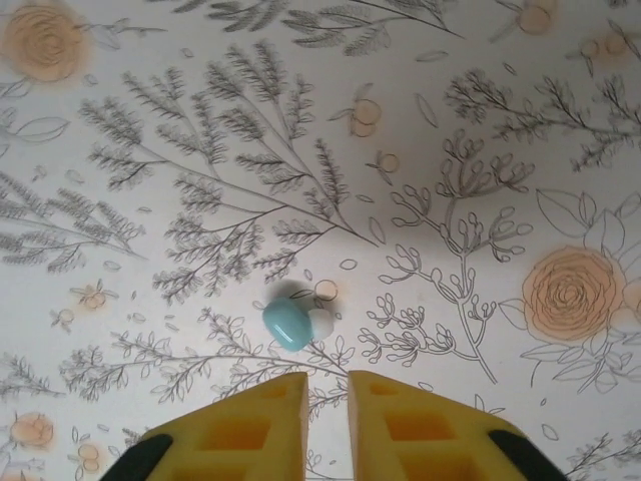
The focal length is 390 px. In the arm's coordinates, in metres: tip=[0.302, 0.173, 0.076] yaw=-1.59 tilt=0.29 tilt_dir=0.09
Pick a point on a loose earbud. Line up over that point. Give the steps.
Loose earbud: pixel (288, 324)
Where the gripper would land: (331, 305)
Gap right in the picture ≈ -0.016 m
Gap up in the picture ≈ -0.004 m
Picture right, in the arm's axes = (cos(yaw), sin(yaw)) = (cos(-1.59), sin(-1.59)) = (-0.019, -1.000)
Picture up, in the arm's axes = (-sin(yaw), cos(yaw)) = (1.000, -0.019)
Move = gap right × picture right + gap up × picture up = -0.016 × (-0.019, -1.000) + (-0.004) × (1.000, -0.019) = (-0.004, 0.016) m
Goal = tip + move = (0.302, 0.173) + (-0.004, 0.016) = (0.298, 0.189) m
Distance to move = √((-0.004)² + 0.016²) = 0.016 m
Lined up already (within 0.02 m)? 0.016 < 0.02, so yes
